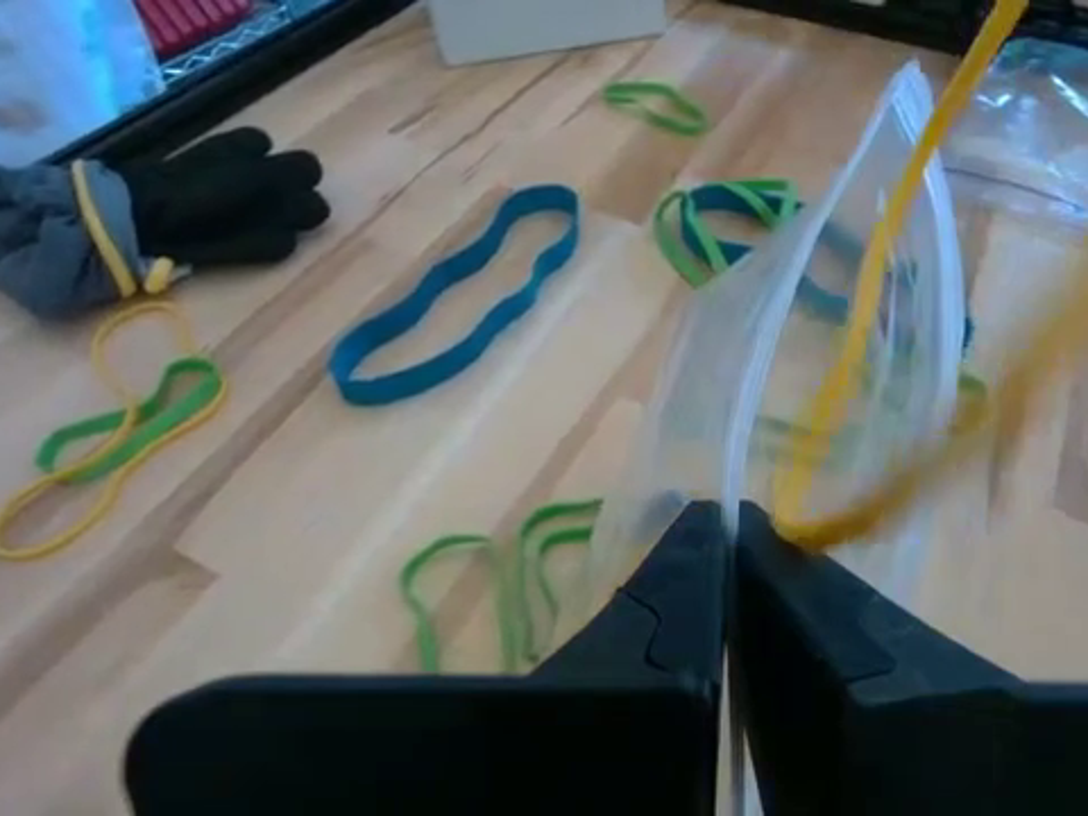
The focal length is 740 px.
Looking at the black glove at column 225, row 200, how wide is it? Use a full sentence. From the image, the width of the black glove at column 225, row 200 is estimated at 0.088 metres.
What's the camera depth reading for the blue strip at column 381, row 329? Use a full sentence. Seen from the camera, the blue strip at column 381, row 329 lies at a depth of 0.328 metres.
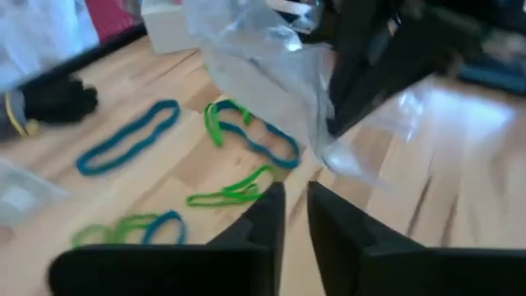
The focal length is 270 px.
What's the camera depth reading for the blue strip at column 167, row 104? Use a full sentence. Seen from the camera, the blue strip at column 167, row 104 lies at a depth of 0.411 metres.
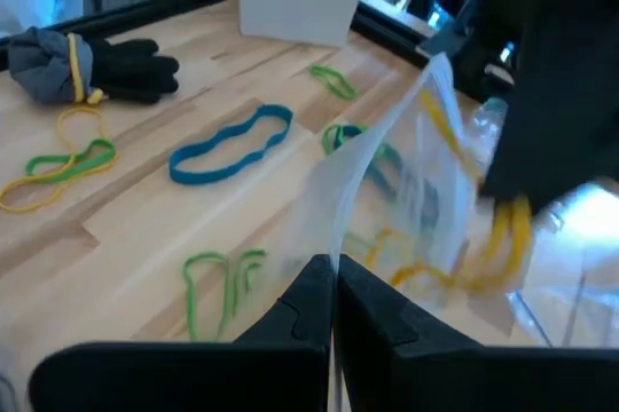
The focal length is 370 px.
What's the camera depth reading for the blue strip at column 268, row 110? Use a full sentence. Seen from the camera, the blue strip at column 268, row 110 lies at a depth of 0.423 metres.
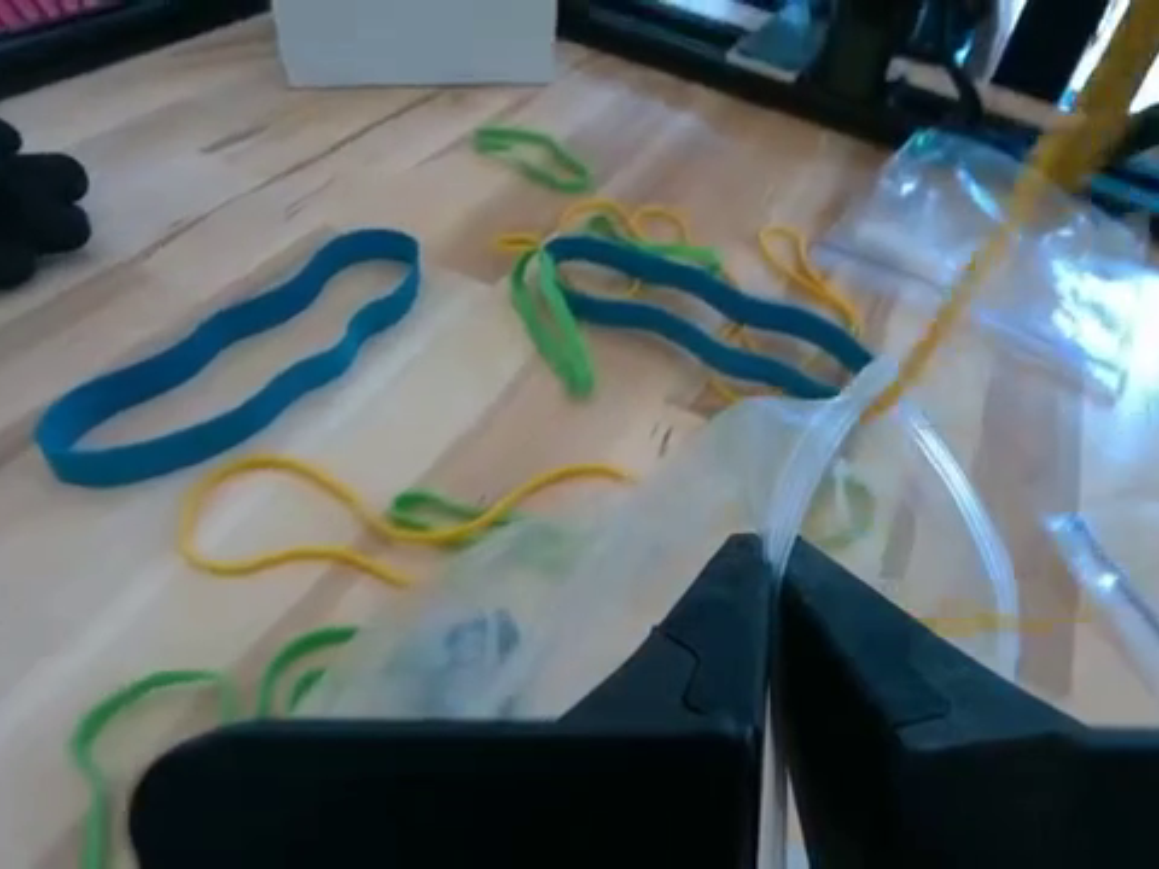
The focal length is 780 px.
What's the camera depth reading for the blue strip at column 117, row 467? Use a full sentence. Seen from the camera, the blue strip at column 117, row 467 lies at a depth of 0.243 metres.
